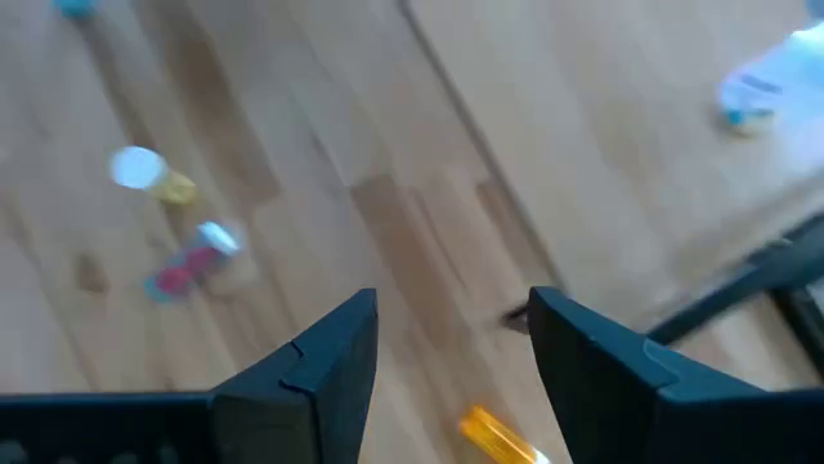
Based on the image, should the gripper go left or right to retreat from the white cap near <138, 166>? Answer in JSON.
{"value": "right"}
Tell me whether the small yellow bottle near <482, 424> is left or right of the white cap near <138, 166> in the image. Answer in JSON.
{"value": "right"}
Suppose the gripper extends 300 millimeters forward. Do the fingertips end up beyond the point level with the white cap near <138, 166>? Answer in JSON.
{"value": true}
